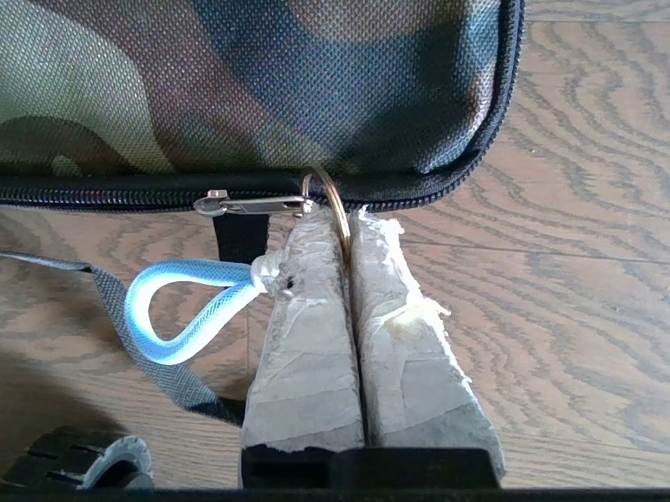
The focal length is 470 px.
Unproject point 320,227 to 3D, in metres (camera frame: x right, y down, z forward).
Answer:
(-0.004, -0.006, 0.123)

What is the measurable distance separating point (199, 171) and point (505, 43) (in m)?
0.09

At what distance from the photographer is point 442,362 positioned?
0.09 m

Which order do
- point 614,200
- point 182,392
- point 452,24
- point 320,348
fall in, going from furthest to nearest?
point 182,392, point 614,200, point 452,24, point 320,348

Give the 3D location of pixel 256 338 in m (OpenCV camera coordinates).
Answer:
(-0.059, 0.065, 0.346)

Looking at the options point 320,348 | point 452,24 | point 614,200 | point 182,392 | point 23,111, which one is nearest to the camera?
point 320,348

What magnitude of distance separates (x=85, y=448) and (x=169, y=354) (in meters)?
0.20

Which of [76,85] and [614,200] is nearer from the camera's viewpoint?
[76,85]

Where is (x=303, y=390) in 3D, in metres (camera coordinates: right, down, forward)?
(-0.006, 0.024, 0.081)

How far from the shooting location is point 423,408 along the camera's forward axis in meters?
0.08

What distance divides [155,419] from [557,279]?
1.047ft

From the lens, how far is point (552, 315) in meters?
0.32

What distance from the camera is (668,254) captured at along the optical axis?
300mm

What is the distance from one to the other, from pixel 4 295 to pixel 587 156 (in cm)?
43.4

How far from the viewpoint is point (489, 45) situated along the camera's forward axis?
0.12 meters

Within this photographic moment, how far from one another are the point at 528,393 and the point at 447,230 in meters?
0.13

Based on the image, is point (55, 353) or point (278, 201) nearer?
point (278, 201)

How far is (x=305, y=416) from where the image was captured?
7.9 cm

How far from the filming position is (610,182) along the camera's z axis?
294 mm

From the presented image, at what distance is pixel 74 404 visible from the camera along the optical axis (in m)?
0.38

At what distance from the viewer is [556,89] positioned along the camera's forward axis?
0.28 metres

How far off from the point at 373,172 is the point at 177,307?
0.25 meters
